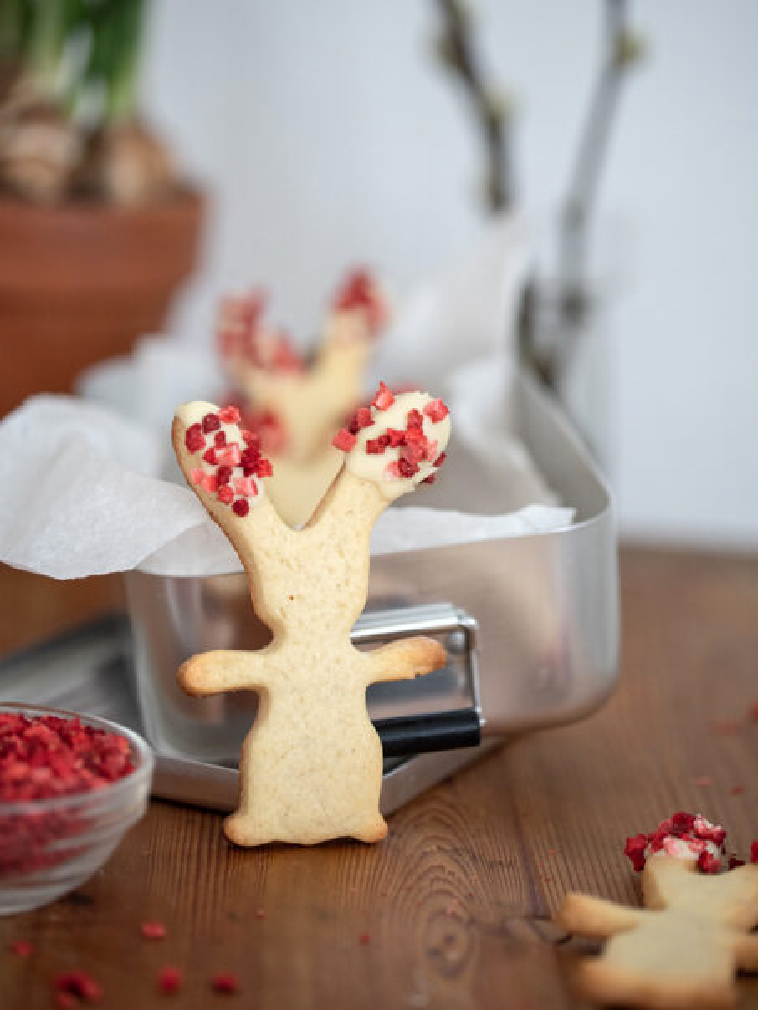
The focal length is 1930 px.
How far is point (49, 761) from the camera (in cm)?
39.9
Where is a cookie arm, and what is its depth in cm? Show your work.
Location: (223, 673)
Edge pixels: (178, 676), (270, 668)
Apparent span = √((270 − 178)² + (676 − 668)²) = 92 px
Actual span ≈ 2.0 cm
Depth = focal length × actual span / apparent span = 1930 × 2.0 / 92 = 42.0 cm
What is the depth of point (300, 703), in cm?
42.3
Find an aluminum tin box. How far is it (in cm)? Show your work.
Location: (445, 594)
Edge pixels: (141, 718), (616, 567)
Apparent span = √((616 − 141)² + (718 − 567)²) = 498 px
Actual span ≈ 11.6 cm
Depth = focal length × actual span / apparent span = 1930 × 11.6 / 498 = 45.0 cm
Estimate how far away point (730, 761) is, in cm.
49.4
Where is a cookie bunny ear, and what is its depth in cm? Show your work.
Location: (226, 472)
Edge pixels: (191, 403), (251, 561)
Apparent span = √((251 − 191)² + (561 − 403)²) = 169 px
Actual span ≈ 3.6 cm
Depth = focal length × actual span / apparent span = 1930 × 3.6 / 169 = 41.1 cm
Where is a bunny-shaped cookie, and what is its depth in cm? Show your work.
Location: (310, 616)
Edge pixels: (303, 843), (384, 388)
Apparent span = √((384 − 303)² + (843 − 388)²) = 462 px
Actual span ≈ 10.1 cm
Depth = focal length × actual span / apparent span = 1930 × 10.1 / 462 = 42.2 cm
